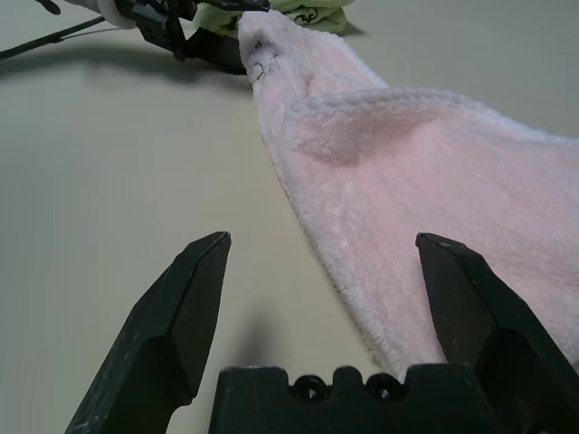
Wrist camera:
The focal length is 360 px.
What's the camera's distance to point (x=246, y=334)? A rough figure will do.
around 139 millimetres

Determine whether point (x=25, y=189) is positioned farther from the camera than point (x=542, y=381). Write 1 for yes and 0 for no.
1

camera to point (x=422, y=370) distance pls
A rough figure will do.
around 62 millimetres

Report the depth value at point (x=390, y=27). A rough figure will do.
around 429 millimetres

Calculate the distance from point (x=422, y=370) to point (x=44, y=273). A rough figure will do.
around 158 millimetres

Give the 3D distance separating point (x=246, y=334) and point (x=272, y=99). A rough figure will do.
around 164 millimetres

